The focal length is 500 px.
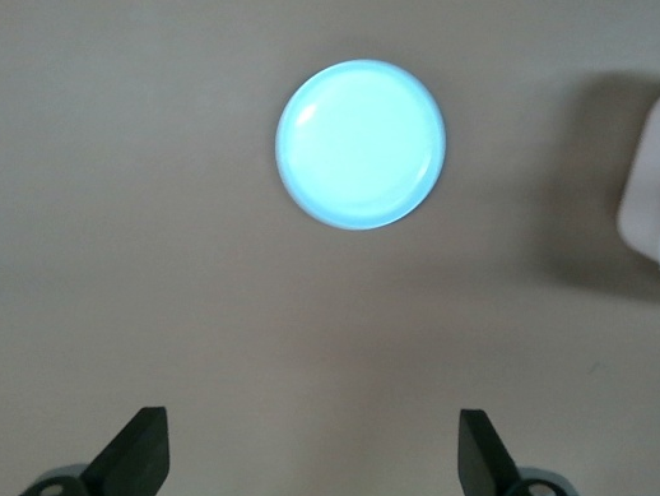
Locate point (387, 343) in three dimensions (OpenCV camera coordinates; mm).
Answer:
(74, 122, 626)

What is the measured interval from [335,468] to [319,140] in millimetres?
436

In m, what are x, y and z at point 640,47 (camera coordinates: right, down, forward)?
(0.346, -0.223, 0.537)

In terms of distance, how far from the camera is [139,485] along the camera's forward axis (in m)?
0.13

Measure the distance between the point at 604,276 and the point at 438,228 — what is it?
0.22 metres

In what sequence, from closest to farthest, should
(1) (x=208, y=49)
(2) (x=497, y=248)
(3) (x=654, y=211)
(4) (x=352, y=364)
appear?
(3) (x=654, y=211), (1) (x=208, y=49), (2) (x=497, y=248), (4) (x=352, y=364)

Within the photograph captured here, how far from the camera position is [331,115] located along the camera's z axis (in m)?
0.56

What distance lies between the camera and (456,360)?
628 millimetres

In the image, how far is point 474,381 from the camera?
0.63m

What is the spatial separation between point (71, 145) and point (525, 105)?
1.732 ft

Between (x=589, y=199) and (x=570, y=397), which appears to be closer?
(x=589, y=199)

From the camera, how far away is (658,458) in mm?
650

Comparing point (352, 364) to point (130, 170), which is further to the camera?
point (352, 364)

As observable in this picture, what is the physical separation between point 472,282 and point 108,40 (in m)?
0.51

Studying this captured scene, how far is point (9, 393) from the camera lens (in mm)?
661

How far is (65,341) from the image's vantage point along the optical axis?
0.64 m

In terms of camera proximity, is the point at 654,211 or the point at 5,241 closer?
the point at 654,211

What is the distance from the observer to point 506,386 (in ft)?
2.08

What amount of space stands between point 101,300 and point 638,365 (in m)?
0.69

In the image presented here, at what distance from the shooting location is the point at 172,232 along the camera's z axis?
0.60 meters

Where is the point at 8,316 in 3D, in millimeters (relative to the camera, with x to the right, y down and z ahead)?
(-410, 88, 636)

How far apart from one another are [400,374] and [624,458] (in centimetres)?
33.3

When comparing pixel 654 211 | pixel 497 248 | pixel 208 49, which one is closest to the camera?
pixel 654 211
